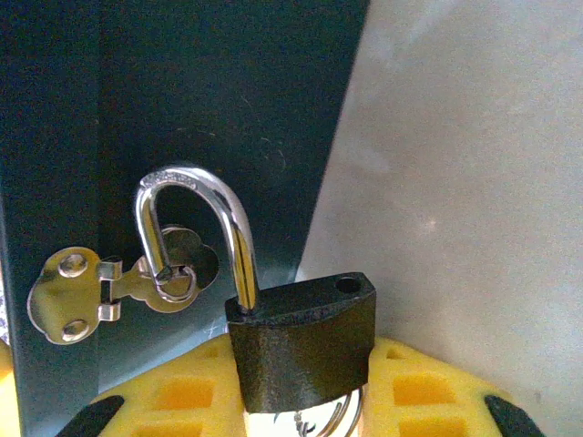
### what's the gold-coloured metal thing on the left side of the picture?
a hasp latch

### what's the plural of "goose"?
geese

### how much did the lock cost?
can't tell from the photo

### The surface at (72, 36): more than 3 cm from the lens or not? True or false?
True.

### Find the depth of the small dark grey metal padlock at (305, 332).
About 7.3 cm.

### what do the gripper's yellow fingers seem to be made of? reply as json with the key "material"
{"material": "plastic or rubber"}

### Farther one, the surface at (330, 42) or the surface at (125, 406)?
The surface at (330, 42).

